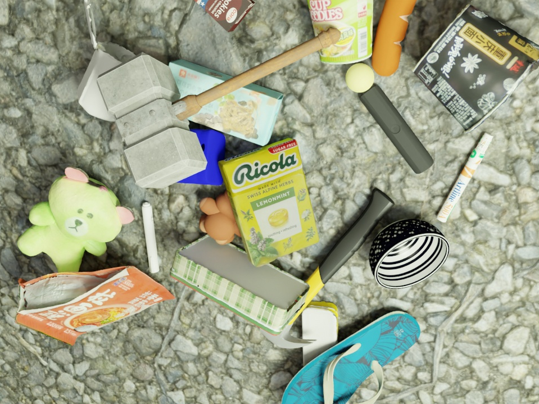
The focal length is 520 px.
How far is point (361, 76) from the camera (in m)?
0.707
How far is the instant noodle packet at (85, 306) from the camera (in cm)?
90.8
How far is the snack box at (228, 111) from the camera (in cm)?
77.3
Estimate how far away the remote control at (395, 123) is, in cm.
75.6
